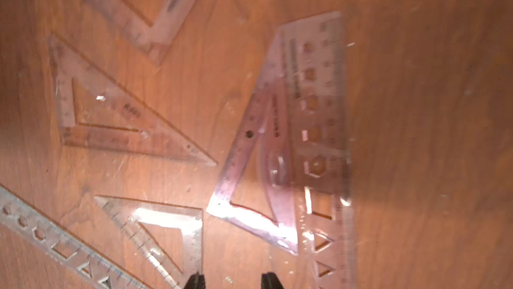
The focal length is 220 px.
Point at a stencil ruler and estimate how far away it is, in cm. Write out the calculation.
Location: (294, 120)
Endpoints: (216, 187), (349, 181)
Apparent span = sqrt((349 - 216)**2 + (187 - 181)**2) = 133 px
Physical span ~ 8.5 cm
Distance from the camera = focal length * physical span / apparent span = 220 * 8.5 / 133 = 14.1 cm
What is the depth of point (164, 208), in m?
0.159
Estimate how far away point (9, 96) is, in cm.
16.1
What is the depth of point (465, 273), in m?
0.136
